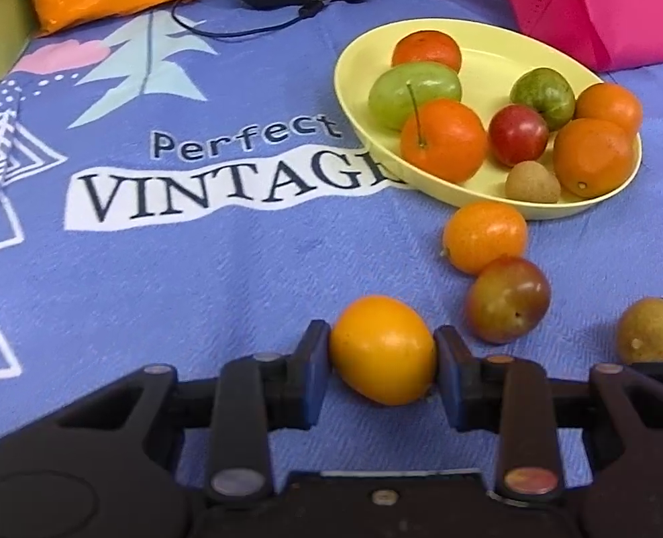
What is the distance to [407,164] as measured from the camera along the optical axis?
217mm

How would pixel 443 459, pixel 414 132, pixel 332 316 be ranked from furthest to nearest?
1. pixel 414 132
2. pixel 332 316
3. pixel 443 459

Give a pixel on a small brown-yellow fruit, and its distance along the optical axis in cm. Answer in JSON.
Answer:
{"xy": [648, 331], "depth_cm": 14.6}

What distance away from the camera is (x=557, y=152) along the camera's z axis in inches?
8.85

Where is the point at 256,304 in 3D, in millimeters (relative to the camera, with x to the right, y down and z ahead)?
(-28, 14, 186)

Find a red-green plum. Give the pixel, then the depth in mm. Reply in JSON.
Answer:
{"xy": [507, 299], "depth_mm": 165}

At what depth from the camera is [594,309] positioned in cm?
18.6

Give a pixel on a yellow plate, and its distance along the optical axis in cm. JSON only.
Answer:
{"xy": [364, 54], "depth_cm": 28.3}

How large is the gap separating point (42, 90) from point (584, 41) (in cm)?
37.8

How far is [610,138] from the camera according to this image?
0.691 feet

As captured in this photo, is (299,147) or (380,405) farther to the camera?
(299,147)

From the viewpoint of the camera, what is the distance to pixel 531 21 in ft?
1.048

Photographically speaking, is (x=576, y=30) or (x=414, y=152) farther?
(x=576, y=30)

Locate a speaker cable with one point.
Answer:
(229,35)

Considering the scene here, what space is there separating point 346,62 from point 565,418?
23.5cm

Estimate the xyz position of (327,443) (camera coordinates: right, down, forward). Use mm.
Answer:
(-2, 55, 152)

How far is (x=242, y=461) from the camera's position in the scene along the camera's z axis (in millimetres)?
68

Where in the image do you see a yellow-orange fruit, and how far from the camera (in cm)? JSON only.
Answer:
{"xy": [383, 349], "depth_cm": 13.9}

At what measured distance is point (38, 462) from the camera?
0.060 m

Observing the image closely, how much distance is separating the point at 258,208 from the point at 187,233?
34mm

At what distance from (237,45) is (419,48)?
0.129 meters

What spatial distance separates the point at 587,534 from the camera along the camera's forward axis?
0.048m
